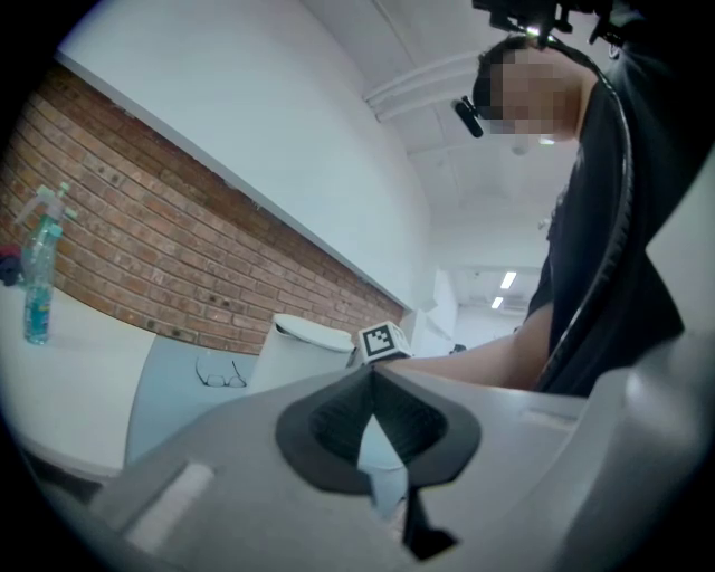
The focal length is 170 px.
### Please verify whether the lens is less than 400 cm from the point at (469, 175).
yes

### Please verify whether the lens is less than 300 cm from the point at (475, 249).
yes

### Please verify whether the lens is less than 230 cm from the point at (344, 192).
yes

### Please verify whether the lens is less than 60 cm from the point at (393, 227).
no

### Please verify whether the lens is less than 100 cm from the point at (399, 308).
no

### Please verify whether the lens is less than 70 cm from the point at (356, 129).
no

